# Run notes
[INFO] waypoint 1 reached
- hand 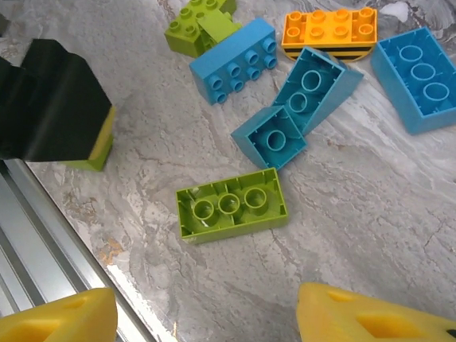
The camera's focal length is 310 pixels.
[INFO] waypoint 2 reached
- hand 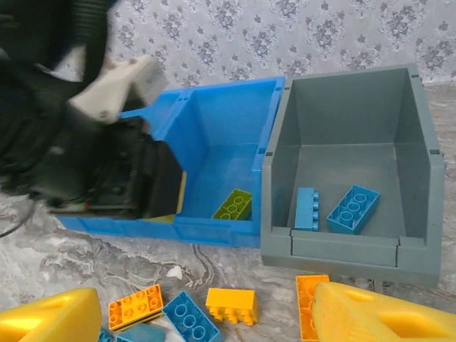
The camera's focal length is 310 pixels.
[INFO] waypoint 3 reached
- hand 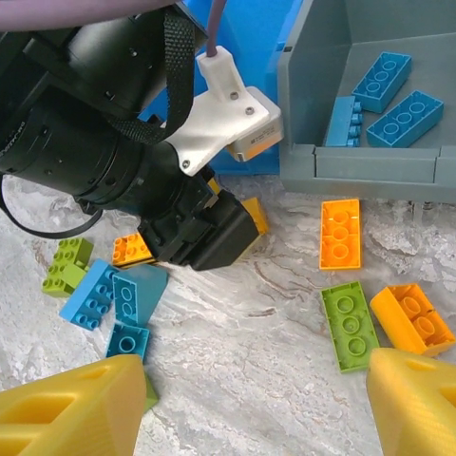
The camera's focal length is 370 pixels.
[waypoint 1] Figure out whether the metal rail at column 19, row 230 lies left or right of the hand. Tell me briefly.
Left, no doubt.
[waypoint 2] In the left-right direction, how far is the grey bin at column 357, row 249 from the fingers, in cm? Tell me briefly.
Roughly 14.2 cm to the right.
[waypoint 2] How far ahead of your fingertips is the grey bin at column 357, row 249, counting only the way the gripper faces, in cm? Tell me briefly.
Around 16.0 cm forward.
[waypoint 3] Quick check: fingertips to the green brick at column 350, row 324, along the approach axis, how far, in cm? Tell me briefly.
15.0 cm or so.
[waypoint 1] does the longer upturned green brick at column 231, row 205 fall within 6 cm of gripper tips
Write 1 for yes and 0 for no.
0
